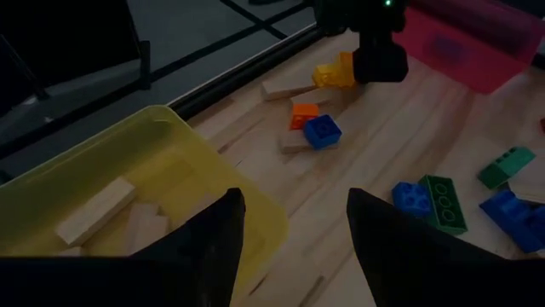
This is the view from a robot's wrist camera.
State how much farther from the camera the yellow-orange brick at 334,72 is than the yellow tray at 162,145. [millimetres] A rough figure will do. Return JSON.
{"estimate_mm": 86}

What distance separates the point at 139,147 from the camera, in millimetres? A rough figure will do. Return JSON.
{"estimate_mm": 289}

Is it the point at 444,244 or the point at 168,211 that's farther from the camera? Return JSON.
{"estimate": "point at 168,211"}

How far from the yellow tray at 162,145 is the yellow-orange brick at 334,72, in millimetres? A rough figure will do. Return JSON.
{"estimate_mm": 253}

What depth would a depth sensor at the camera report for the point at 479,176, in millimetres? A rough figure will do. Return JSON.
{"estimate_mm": 352}

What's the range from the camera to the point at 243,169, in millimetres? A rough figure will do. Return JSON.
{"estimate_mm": 322}

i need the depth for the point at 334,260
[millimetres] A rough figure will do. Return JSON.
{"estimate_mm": 274}

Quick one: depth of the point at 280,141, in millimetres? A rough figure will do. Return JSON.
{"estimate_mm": 341}

